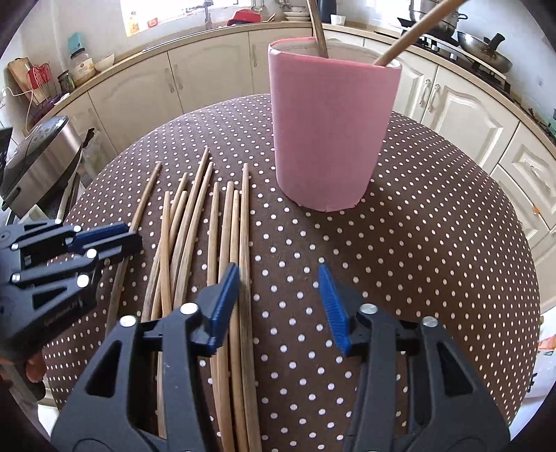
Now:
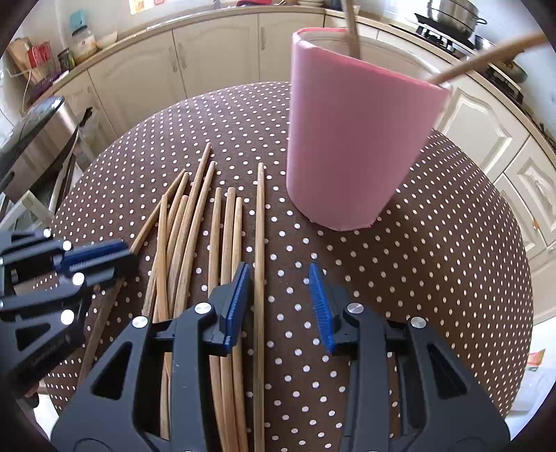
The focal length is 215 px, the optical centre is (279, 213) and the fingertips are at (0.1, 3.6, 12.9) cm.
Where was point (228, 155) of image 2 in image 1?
[225, 157]
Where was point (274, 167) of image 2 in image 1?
[265, 164]
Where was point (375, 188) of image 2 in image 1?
[354, 169]
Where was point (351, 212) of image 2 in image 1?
[335, 194]
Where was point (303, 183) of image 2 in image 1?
[289, 173]
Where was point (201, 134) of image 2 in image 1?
[199, 141]
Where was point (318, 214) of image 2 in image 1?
[305, 198]
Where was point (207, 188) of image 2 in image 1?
[206, 185]
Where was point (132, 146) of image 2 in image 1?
[137, 156]
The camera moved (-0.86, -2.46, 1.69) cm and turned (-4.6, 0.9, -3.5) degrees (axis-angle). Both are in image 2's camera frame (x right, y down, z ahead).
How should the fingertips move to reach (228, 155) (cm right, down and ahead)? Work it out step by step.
Match in image 1: (225, 157)
Lens distortion: small
With the camera's turn undone = (225, 157) rotated by (4.6, -0.9, 3.5) degrees = (224, 134)
Shift in y = 134 − 155 = -21 px
Pixels from centre = 134 − 213 = -79 px
Depth = (focal length × move down − pixels from centre × move ahead) ÷ shift = (215 × (-2.46) − (-79) × 1.69) ÷ (-21) = (-528.9 − (-133.51)) ÷ (-21) = -395.39 ÷ (-21) = 18.8 cm
Right of the camera ≈ -4.6 cm
Down from the camera ≈ -5.3 cm
Offset = (right, down, depth) − fingertips = (-4.6, -5.3, 18.8) − (0.1, 3.6, 12.9) = (-4.7, -8.9, 5.9) cm
Would the fingertips close on that exact spot? no
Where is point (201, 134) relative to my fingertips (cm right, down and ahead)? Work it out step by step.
Match in image 1: (199, 141)
Lens distortion: small
With the camera's turn undone = (199, 141) rotated by (4.6, -0.9, 3.5) degrees = (198, 116)
Shift in y = 116 − 134 = -18 px
Pixels from centre = 116 − 213 = -97 px
Depth = (focal length × move down − pixels from centre × move ahead) ÷ shift = (215 × (-2.46) − (-97) × 1.69) ÷ (-18) = (-528.9 − (-163.93)) ÷ (-18) = -364.97 ÷ (-18) = 20.3 cm
Right of the camera ≈ -8.2 cm
Down from the camera ≈ -8.3 cm
Offset = (right, down, depth) − fingertips = (-8.2, -8.3, 20.3) − (0.1, 3.6, 12.9) = (-8.3, -11.9, 7.4) cm
Would the fingertips close on that exact spot? no
